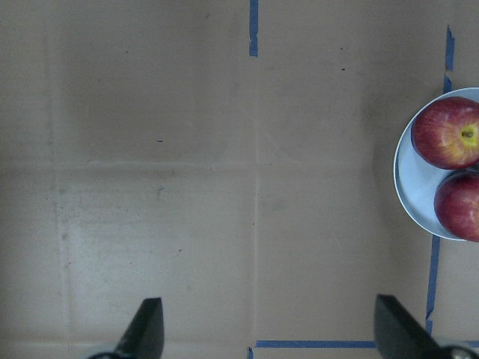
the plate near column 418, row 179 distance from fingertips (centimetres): 33.9
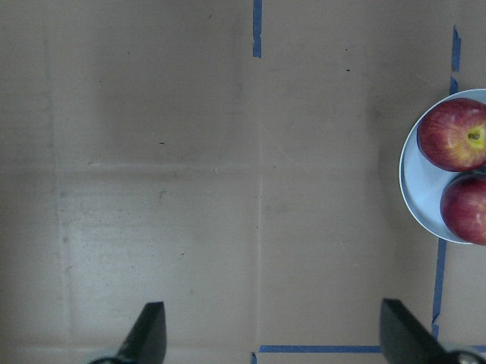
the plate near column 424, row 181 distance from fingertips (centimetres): 33.9
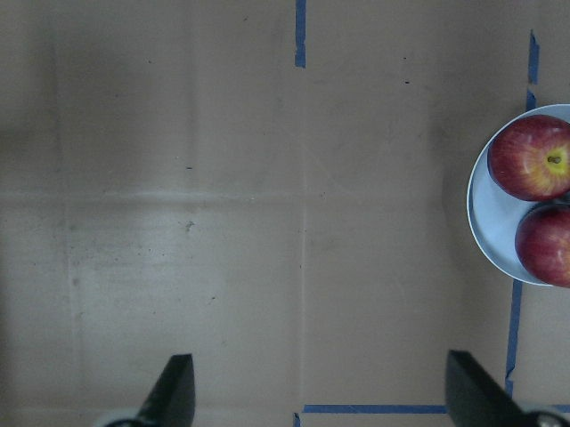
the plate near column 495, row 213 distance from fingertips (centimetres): 33.9
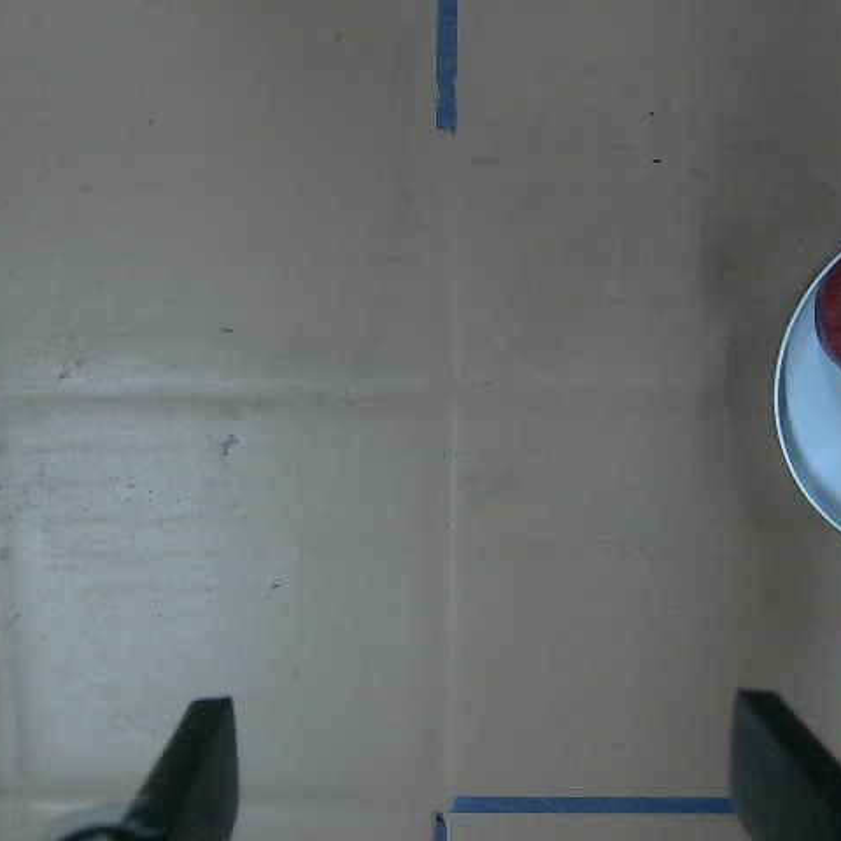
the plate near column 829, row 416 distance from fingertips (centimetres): 33.8
